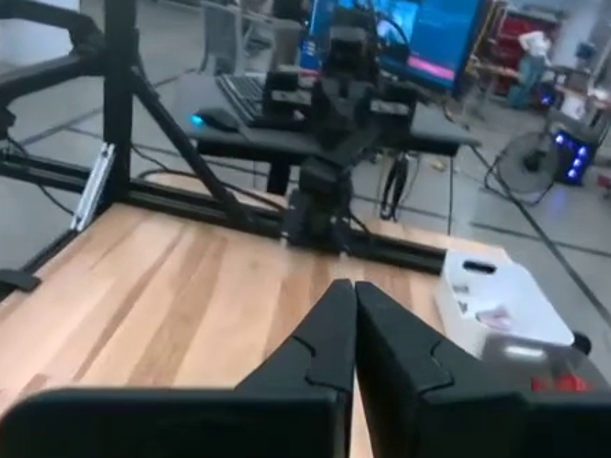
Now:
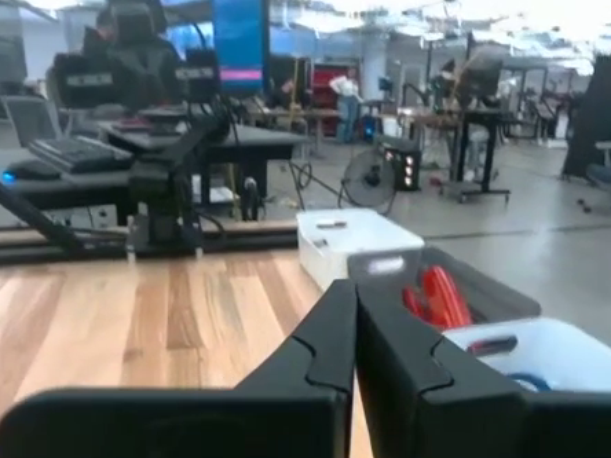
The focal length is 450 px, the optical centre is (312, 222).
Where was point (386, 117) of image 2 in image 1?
[571, 94]
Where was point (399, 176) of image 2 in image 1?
[564, 166]
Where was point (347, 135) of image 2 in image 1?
[519, 100]
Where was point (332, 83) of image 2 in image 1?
[522, 37]
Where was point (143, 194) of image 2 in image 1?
[310, 189]
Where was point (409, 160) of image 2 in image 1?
[581, 151]
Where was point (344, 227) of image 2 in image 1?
[491, 273]
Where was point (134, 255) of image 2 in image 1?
[286, 241]
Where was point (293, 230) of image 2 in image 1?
[437, 252]
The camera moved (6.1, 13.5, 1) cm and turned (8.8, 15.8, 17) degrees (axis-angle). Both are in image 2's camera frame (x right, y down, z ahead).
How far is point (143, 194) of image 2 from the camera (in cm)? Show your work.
Same point in image 1: (310, 189)
Lens distortion: small
Corrected for the turn = (310, 189) rotated by (-8.8, -15.8, -17) degrees = (184, 279)
Disparity in y = 279 - 194 = 85 px
Pixels from centre = 279 - 222 = 57 px
Depth = (focal length · move down - pixels from centre · move ahead) / disparity = (450 · 13.5 - 57 · 1) / 85 = (6075 - 57) / 85 = 6018 / 85 = 70.8 cm
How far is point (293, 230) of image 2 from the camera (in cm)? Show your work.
Same point in image 1: (437, 252)
Lens distortion: small
Corrected for the turn = (437, 252) rotated by (-8.8, -15.8, -17) degrees = (326, 300)
Disparity in y = 300 - 230 = 70 px
Pixels from centre = 300 - 222 = 78 px
Depth = (focal length · move down - pixels from centre · move ahead) / disparity = (450 · 13.5 - 78 · 1) / 70 = (6075 - 78) / 70 = 5997 / 70 = 85.7 cm
